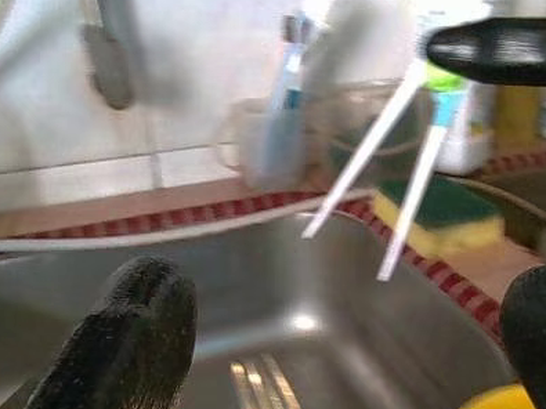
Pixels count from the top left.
depth from camera for the point at (232, 163)
Round it.
58 cm
depth from camera for the point at (167, 228)
Round it.
51 cm
depth from camera for the point at (155, 271)
Round it.
9 cm
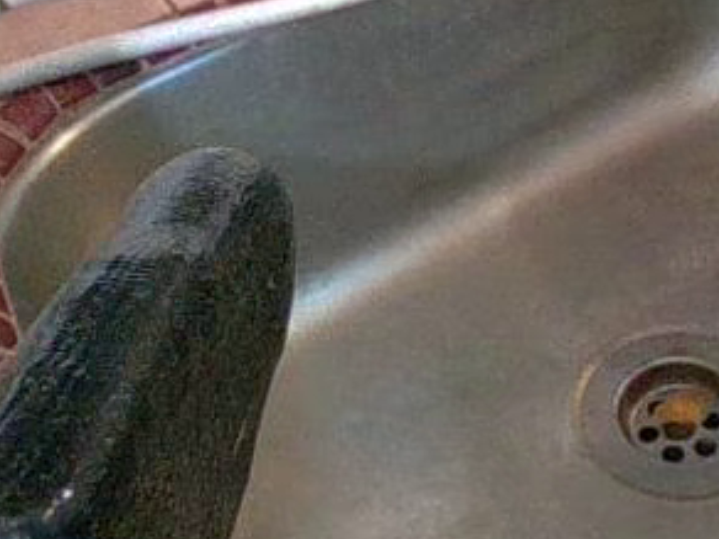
depth from camera for the point at (636, 168)
Round it.
50 cm
depth from camera for the point at (180, 222)
Round it.
9 cm
depth from camera for the point at (151, 119)
Round it.
39 cm
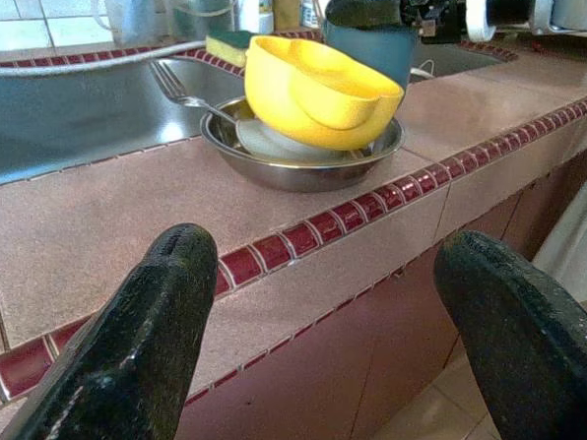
depth from camera for the point at (60, 195)
Round it.
25 cm
depth from camera for the point at (60, 41)
Round it.
59 cm
depth from camera for the point at (166, 225)
Round it.
23 cm
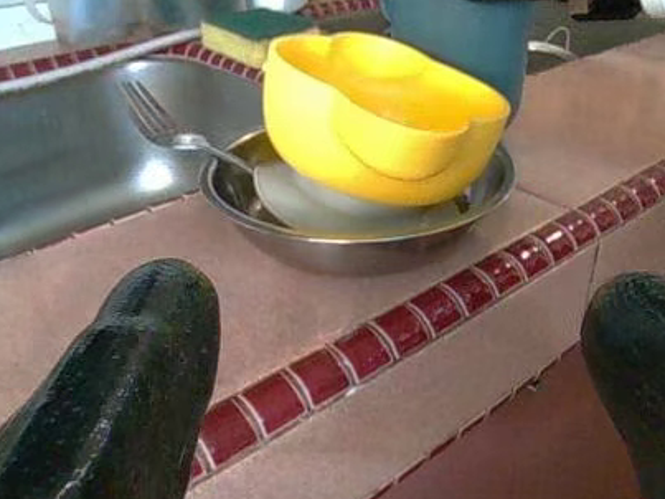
depth from camera for the point at (613, 225)
Round it.
33 cm
depth from camera for the point at (429, 326)
Round it.
27 cm
depth from camera for the point at (479, 289)
Round it.
28 cm
